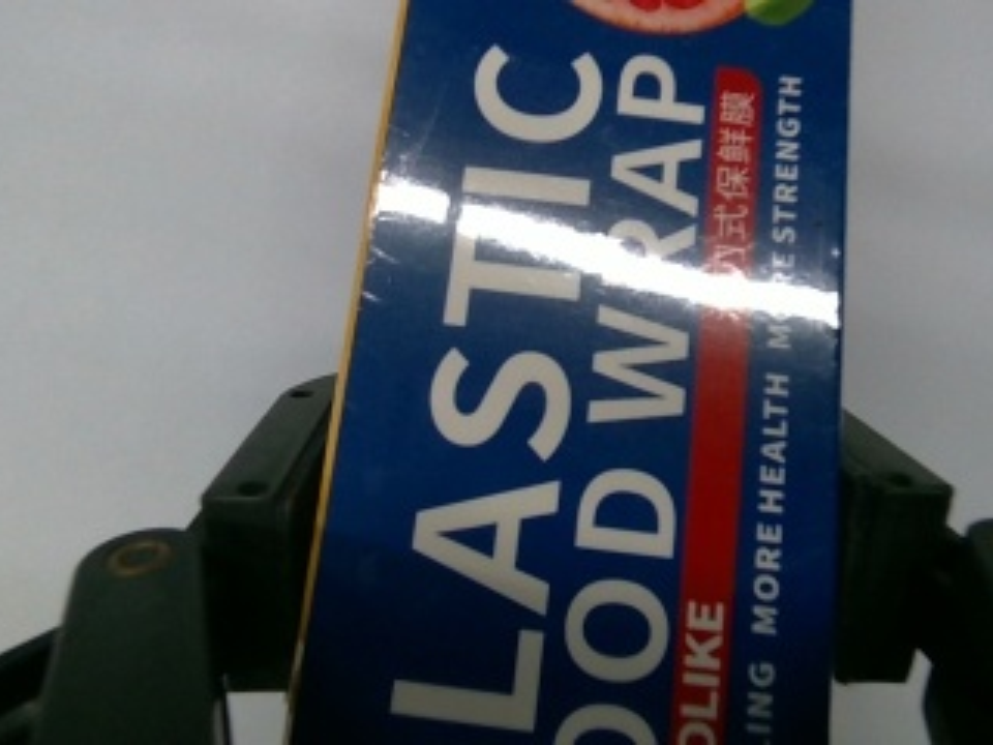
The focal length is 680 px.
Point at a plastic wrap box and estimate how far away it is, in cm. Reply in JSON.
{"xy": [588, 386], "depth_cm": 6.0}
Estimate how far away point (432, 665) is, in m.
0.056
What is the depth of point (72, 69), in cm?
13.8
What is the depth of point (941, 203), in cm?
13.2
